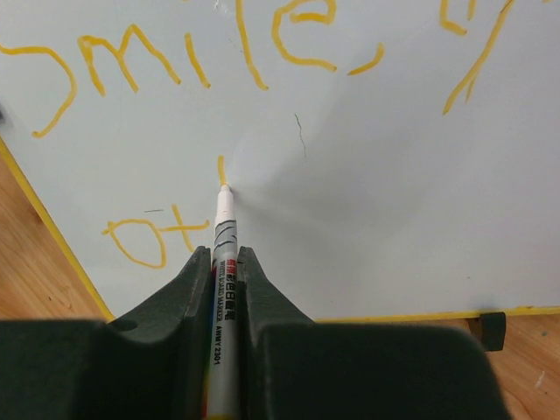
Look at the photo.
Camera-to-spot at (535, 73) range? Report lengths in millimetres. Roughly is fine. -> 160
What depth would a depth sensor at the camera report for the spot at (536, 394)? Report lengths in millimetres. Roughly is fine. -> 253
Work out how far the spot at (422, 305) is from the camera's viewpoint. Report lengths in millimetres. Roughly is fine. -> 246
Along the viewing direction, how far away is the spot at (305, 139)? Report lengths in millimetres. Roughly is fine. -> 179
